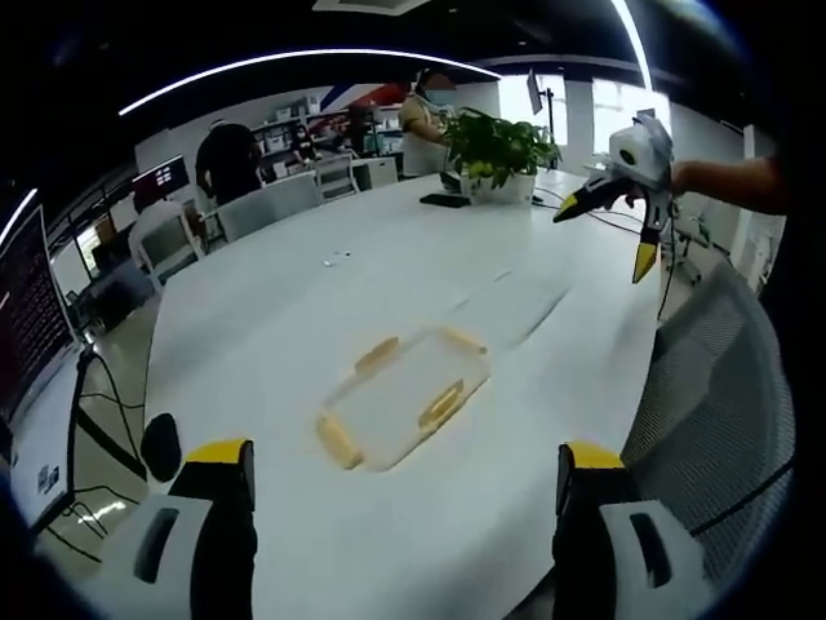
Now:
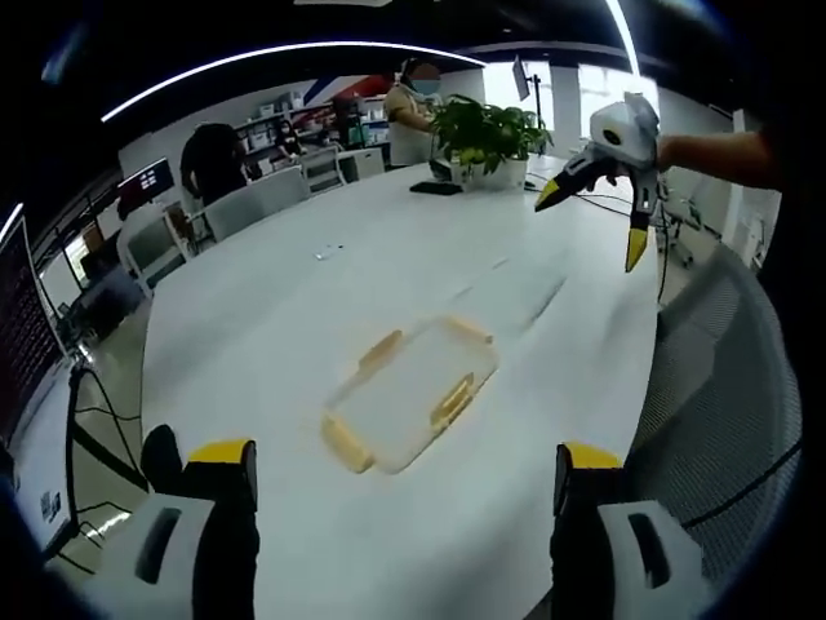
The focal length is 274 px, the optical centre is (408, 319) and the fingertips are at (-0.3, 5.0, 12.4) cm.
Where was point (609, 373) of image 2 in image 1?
[601, 387]
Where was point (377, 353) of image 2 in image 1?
[373, 357]
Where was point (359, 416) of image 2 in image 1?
[353, 416]
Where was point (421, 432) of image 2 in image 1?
[410, 434]
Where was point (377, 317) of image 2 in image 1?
[377, 324]
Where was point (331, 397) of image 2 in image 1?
[329, 396]
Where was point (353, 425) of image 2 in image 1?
[346, 424]
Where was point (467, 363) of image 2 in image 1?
[460, 371]
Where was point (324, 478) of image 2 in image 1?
[316, 473]
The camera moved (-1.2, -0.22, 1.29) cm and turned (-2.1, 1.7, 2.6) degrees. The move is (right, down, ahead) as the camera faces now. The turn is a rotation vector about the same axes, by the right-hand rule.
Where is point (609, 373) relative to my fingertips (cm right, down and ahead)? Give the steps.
In image 1: (601, 387)
Lens distortion: too large to triangulate
Estimated depth: about 24.6 cm
Right of the camera: about 23.0 cm
Down from the camera: about 6.2 cm
From the fingertips = (right, down, depth) - fingertips = (23.0, 6.2, 24.6) - (-0.3, 5.0, 12.4) = (23.3, 1.2, 12.2) cm
Between the fingers? no
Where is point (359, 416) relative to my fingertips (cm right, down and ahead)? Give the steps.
In image 1: (353, 416)
Lens distortion: small
Without the rotation = (353, 416) rotated by (2.1, -1.7, -2.6) degrees = (349, 408)
Parallax in x = 349 - 359 = -10 px
Pixels from centre = 349 - 408 = -59 px
Depth = (focal length * move right - pixels from centre * move ahead) / parallax = (274 * (-1.2) - (-59) * 1.29) / (-10) = (-328.8 - (-76.11)) / (-10) = -252.69 / (-10) = 25.3 cm
Right of the camera: about -4.8 cm
Down from the camera: about 9.5 cm
From the fingertips = (right, down, depth) - fingertips = (-4.8, 9.5, 25.3) - (-0.3, 5.0, 12.4) = (-4.5, 4.5, 12.9) cm
Between the fingers? no
